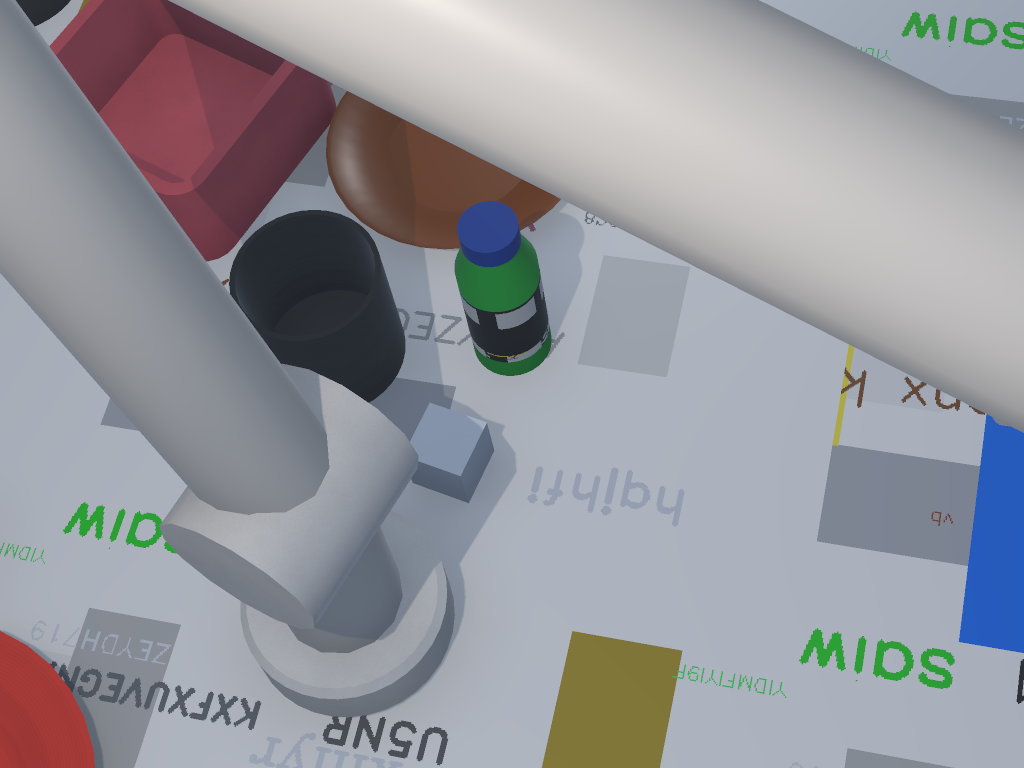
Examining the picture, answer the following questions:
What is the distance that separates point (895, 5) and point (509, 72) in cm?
72.2

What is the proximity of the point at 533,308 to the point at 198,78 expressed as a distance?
29.4 centimetres

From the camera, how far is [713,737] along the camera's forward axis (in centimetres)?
86.1

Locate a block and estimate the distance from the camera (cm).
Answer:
[451,452], 91.2 cm

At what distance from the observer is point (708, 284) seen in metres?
0.980

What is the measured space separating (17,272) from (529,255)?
33.5 centimetres

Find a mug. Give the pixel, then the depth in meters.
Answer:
(318,293), 1.000 meters

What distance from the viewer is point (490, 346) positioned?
3.091ft

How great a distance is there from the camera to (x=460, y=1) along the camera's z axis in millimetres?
385

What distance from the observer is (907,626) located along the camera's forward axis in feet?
2.876

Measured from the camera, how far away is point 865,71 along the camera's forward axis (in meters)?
0.389

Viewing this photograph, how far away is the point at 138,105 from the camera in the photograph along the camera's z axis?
1078 mm

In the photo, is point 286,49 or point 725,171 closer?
point 725,171

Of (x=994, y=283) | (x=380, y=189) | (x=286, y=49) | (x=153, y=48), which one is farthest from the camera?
(x=153, y=48)

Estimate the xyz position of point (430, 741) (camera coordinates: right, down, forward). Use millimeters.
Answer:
(-39, 172, 875)

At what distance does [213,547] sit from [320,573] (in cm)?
4.5

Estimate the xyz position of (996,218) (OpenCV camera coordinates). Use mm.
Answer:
(101, -34, 377)

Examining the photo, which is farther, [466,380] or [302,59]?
[466,380]

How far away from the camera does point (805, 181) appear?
380mm
